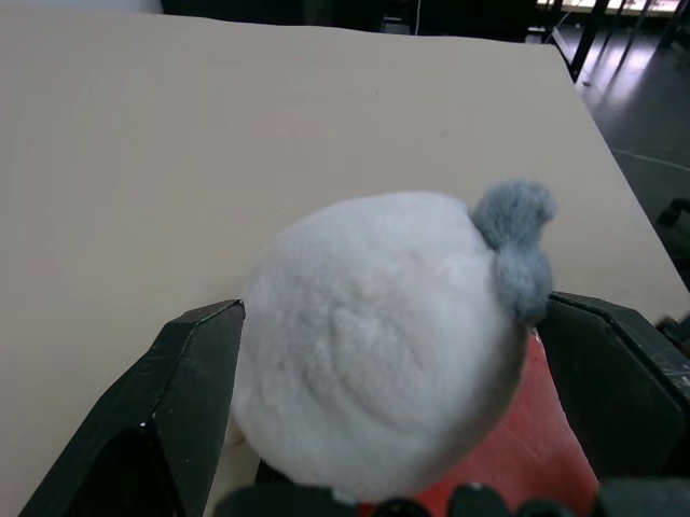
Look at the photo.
From the camera's point of view, which is nearer: the fluffy white ball at (377, 346) or the surface at (396, 196)?
A) the surface at (396, 196)
B) the fluffy white ball at (377, 346)
Answer:
B
Find the depth of the surface at (499, 406).
A) 184 millimetres
B) 23 millimetres
C) 46 millimetres
D) 92 millimetres
Answer:
D
How far does the surface at (359, 416) lie from the point of view of this shot?
A) 88 millimetres
B) 46 millimetres
Answer:
A
Does the surface at (404, 206) appear closer to the camera than the surface at (559, 374) in this picture?
A) Yes
B) No
Answer:
B
For this image, determine the depth of the surface at (444, 456).
A) 30 millimetres
B) 52 millimetres
C) 88 millimetres
D) 17 millimetres
Answer:
C
What depth does the camera see the surface at (168, 372) at?
A) 134 millimetres
B) 270 millimetres
C) 67 millimetres
Answer:
C
